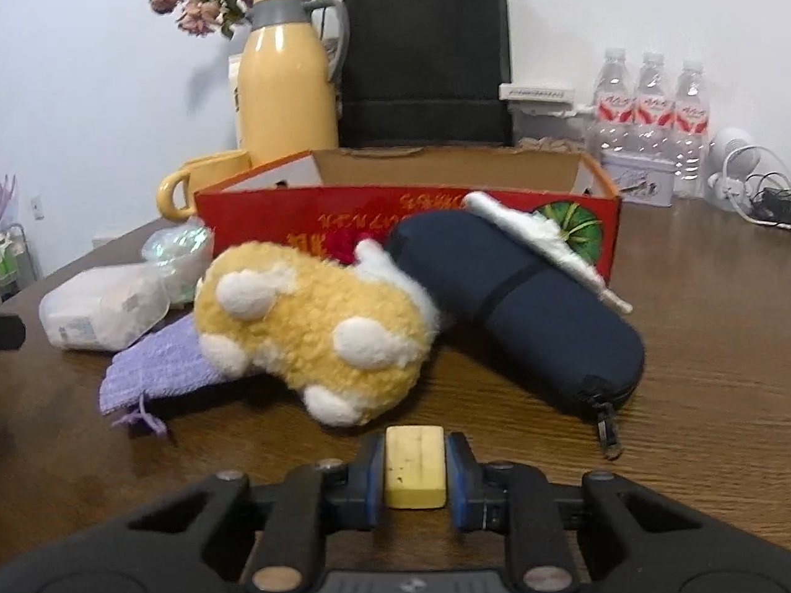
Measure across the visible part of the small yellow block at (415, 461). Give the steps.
Actual size ~ 2.4 cm
Endpoints: (415, 425), (415, 509)
Size in the image = 509 - 425 = 84 px
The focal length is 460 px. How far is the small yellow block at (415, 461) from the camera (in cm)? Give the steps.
Depth = focal length * actual size / size in the image = 460 * 2.4 / 84 = 13.1 cm
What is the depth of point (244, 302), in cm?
16.3
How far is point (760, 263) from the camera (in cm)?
37.0
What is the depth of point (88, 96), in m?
0.916
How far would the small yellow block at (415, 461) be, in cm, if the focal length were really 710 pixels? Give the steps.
Depth = focal length * actual size / size in the image = 710 * 2.4 / 84 = 20.3 cm
